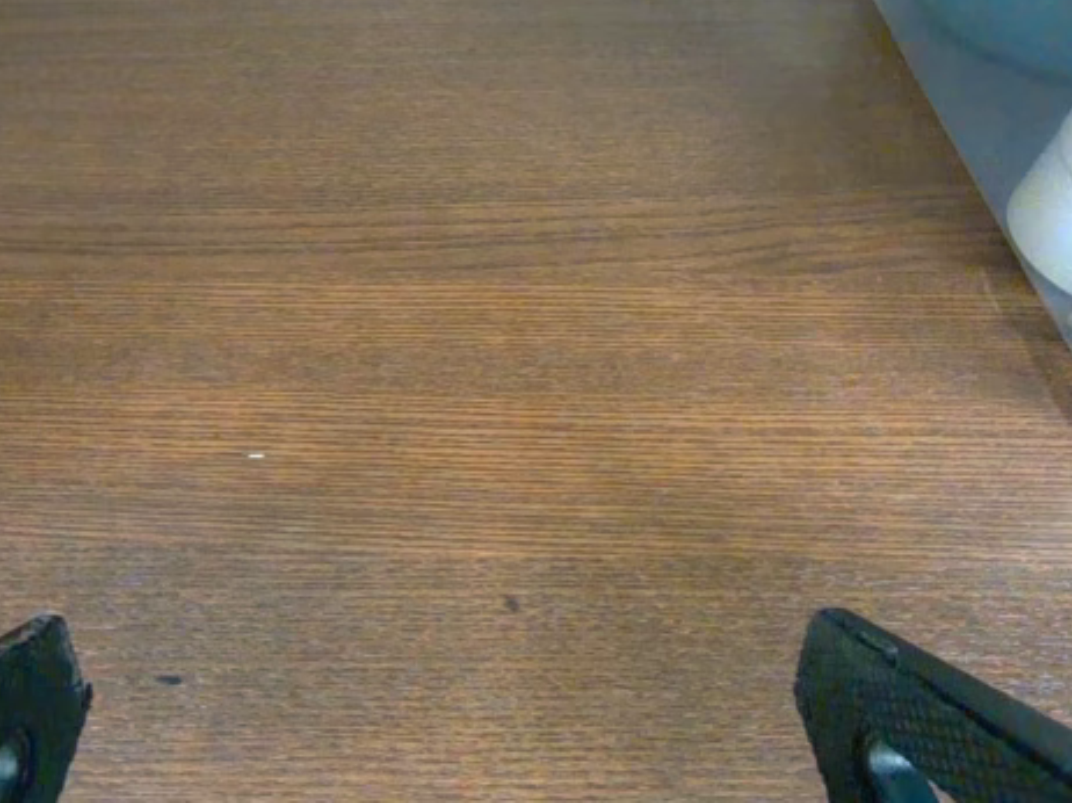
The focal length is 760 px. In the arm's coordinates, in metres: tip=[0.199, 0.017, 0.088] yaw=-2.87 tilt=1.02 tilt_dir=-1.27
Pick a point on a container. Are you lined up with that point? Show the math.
Container: at (1045, 47)
Going straight down, the gripper lands at: (459, 754)
Error right in the image ≈ 0.179 m
Error up in the image ≈ 0.187 m
Image right, in the arm's axes = (cos(yaw), sin(yaw)) = (cos(-2.87), sin(-2.87)) = (-0.963, -0.268)
Image up, in the arm's axes = (-sin(yaw), cos(yaw)) = (0.268, -0.963)
Move = error right × image right + error up × image up = 0.179 × (-0.963, -0.268) + 0.187 × (0.268, -0.963) = (-0.122, -0.228) m
New position = tip + move = (0.199, 0.017) + (-0.122, -0.228) = (0.077, -0.211) m
Length of the move = √((-0.122)² + (-0.228)²) = 0.259 m
Lined up (within 0.02 m)? 0.259 ≥ 0.02, so no
